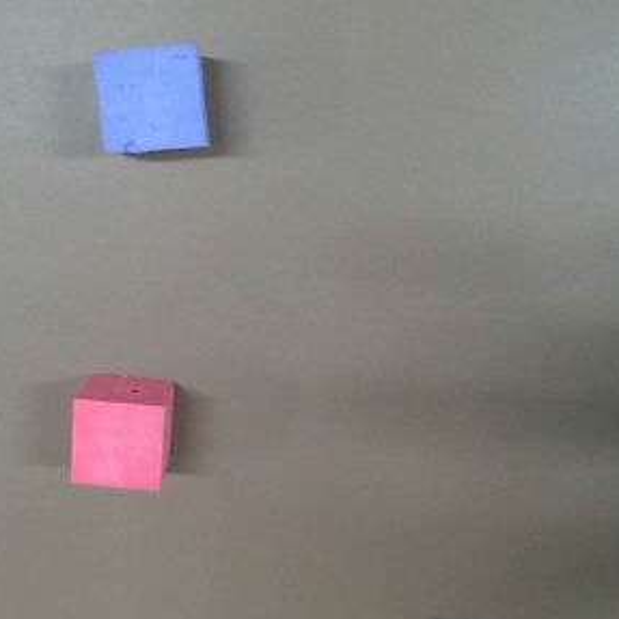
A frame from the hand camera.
Suppose the lens faces north horizontally: is the red-pink cube near <124, 413> more to the west or east of the image centre? Answer: west
If you cropped rows off the top of the photo one at a time, which of the purple-blue cube near <152, 95> or the red-pink cube near <124, 413> would disappear first? Answer: the purple-blue cube
Which way, left or right, should you tell someone standing in front of the camera and facing it to turn so the red-pink cube near <124, 413> is straight ahead? Answer: right
